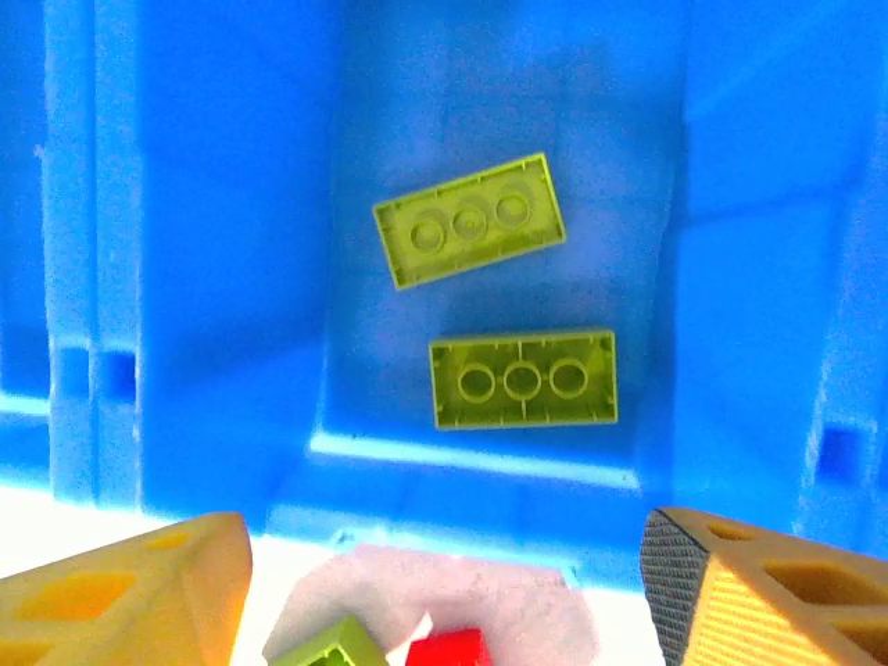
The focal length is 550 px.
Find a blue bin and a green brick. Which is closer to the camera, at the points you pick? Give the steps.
Blue bin: pixel (214, 350), depth: about 14.1 cm
Green brick: pixel (497, 214), depth: about 19.6 cm
Depths: 14.1 < 19.6
Closer to the camera: blue bin
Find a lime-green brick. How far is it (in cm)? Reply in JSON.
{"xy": [343, 644], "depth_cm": 22.1}
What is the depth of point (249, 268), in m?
0.156
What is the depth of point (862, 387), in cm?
9.5
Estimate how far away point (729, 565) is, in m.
0.069
